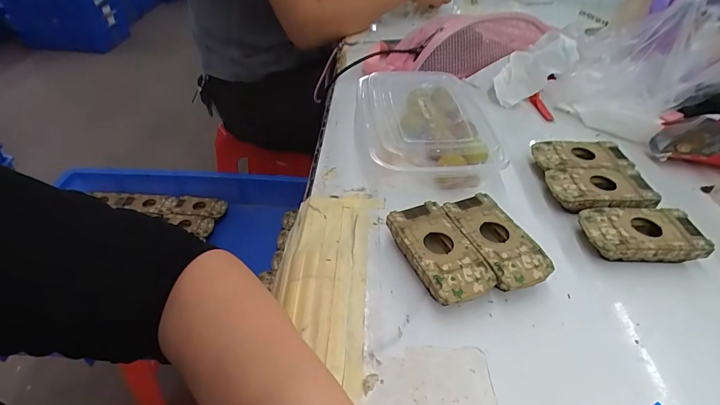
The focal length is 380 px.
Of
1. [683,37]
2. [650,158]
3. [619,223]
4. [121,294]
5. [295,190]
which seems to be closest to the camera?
[121,294]

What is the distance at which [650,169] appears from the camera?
0.44 meters

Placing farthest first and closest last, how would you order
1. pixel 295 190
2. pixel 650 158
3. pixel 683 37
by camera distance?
pixel 295 190
pixel 650 158
pixel 683 37

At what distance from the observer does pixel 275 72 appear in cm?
83.8

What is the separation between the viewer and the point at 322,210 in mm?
374

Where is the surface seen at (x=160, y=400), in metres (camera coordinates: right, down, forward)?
(-0.390, 0.386, 0.749)

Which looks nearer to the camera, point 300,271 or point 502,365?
point 502,365

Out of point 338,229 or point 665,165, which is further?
point 665,165

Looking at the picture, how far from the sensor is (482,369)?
0.860ft

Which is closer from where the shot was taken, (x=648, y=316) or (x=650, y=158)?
(x=648, y=316)

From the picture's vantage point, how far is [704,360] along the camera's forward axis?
0.894ft

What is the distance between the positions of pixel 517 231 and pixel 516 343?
0.305 ft

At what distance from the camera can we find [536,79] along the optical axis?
0.53 meters

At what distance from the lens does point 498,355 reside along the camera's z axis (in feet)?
0.89

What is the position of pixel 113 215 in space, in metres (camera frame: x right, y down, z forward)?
(-0.172, 0.009, 0.268)

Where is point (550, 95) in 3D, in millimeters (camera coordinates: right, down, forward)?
(273, -154, 550)

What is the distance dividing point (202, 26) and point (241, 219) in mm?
397

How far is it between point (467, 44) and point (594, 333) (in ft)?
1.48

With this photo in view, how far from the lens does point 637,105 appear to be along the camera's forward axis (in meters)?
0.46

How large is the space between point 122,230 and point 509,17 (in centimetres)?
58.5

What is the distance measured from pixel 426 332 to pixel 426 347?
11 millimetres

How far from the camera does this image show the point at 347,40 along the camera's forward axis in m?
0.70

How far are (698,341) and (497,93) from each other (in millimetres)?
366
